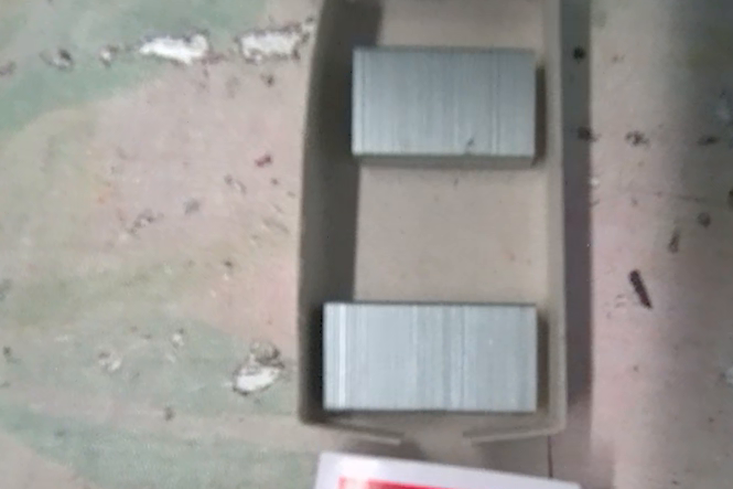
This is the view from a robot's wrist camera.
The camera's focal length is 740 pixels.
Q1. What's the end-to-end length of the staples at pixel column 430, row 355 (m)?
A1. Around 0.027 meters.

